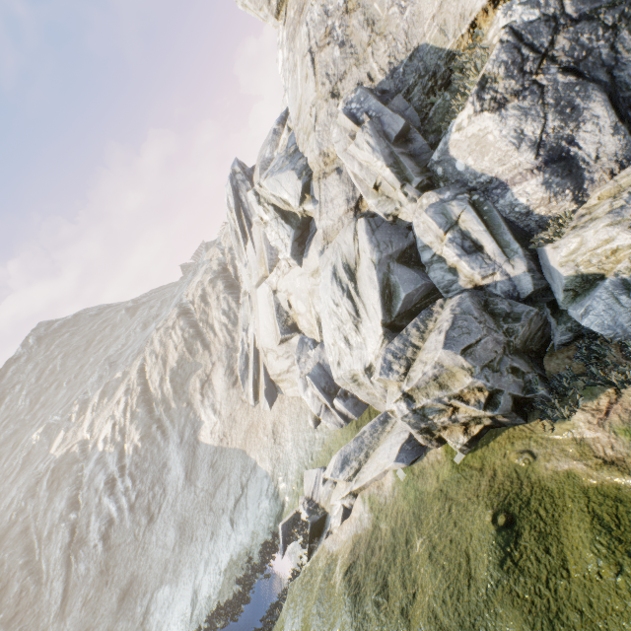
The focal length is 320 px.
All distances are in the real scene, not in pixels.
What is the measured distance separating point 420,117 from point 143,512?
101 feet

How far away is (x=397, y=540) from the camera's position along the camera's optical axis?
734 cm

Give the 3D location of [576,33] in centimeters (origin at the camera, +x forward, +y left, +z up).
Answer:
(648, -535, 580)

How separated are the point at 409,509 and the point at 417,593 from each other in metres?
1.78

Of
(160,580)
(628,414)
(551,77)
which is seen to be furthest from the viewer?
(160,580)

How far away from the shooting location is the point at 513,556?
5.08m

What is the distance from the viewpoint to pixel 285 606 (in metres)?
9.51

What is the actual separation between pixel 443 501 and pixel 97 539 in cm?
3038

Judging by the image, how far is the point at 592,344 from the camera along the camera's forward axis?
600 centimetres

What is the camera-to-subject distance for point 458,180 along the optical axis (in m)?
8.69

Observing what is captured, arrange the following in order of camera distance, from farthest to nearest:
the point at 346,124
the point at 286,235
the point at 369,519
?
the point at 286,235 → the point at 346,124 → the point at 369,519

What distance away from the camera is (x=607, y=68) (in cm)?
625

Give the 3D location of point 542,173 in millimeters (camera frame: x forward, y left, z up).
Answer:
(6949, -5006, 3138)

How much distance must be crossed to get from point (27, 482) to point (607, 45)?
63706mm

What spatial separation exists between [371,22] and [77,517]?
139ft

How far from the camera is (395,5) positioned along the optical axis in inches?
365

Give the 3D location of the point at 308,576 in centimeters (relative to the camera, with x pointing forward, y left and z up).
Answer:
(952, 22, -787)

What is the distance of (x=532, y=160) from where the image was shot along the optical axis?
23.2 ft

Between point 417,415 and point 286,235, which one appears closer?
point 417,415

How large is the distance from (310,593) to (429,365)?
7.47 meters

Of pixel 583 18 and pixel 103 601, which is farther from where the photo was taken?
pixel 103 601

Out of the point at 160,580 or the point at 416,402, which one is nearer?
the point at 416,402

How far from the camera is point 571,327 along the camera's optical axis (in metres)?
6.87
